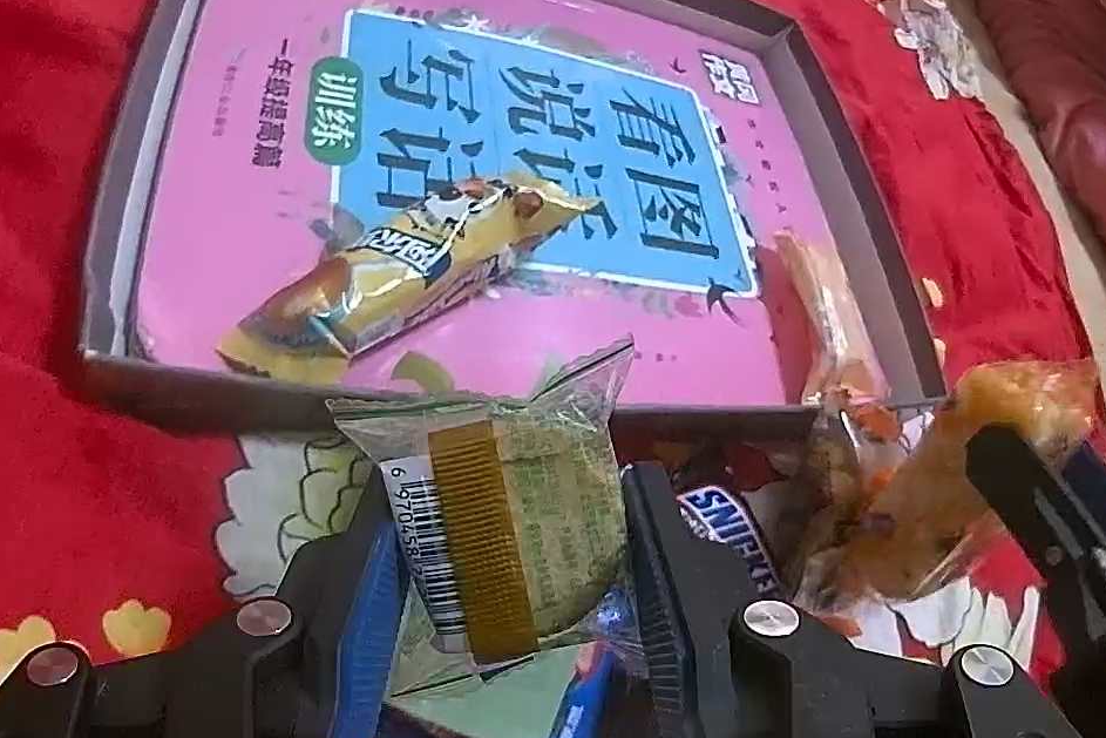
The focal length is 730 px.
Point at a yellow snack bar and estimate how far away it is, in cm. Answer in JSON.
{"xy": [459, 238], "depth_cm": 19.9}
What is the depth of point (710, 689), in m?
0.067
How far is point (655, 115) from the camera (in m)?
0.312
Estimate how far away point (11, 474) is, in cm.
13.8
